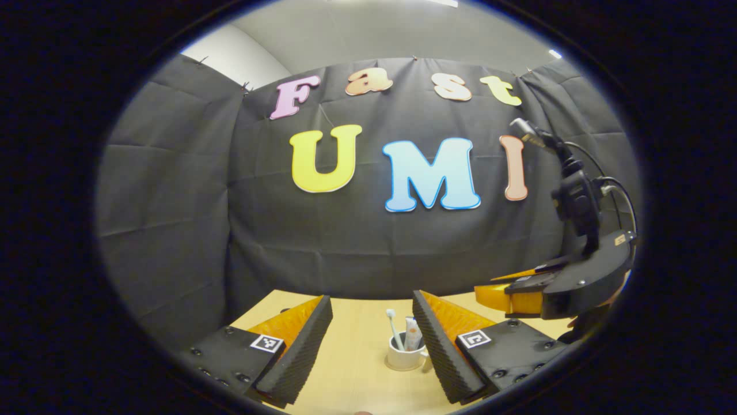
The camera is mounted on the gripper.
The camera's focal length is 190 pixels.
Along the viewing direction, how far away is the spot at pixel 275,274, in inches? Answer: 37.4 in
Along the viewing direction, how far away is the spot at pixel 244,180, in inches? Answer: 40.3 in
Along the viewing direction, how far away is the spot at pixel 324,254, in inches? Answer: 36.0 in
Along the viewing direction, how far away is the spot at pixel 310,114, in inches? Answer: 40.5 in
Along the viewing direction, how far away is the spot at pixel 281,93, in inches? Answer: 43.2 in
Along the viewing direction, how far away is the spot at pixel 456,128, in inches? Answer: 33.5 in
